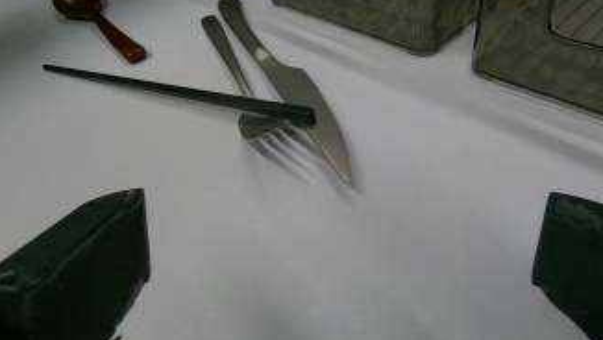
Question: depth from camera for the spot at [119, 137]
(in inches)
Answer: 9.1 in

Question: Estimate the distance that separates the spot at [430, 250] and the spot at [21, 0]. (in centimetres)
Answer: 51.3 cm

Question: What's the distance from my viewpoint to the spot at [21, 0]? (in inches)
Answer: 17.4 in

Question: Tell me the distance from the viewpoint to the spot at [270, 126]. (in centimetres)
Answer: 20.7 cm

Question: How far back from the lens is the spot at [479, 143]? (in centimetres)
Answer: 17.5 cm

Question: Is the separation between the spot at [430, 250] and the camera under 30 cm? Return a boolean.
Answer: True

